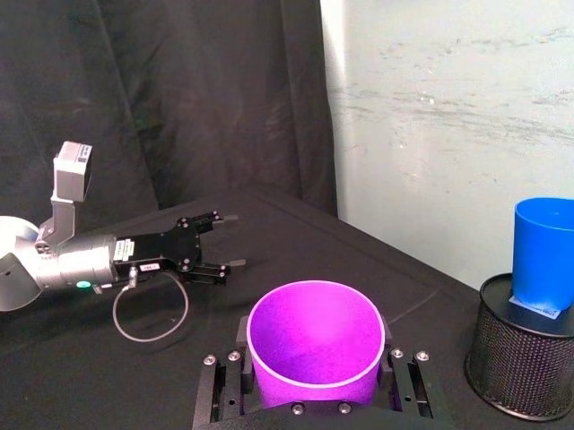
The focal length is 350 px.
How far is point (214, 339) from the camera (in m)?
0.44
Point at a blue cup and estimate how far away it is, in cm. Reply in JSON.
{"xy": [543, 253], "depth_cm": 27.0}
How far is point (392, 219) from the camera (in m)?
0.98
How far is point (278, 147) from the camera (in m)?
0.93
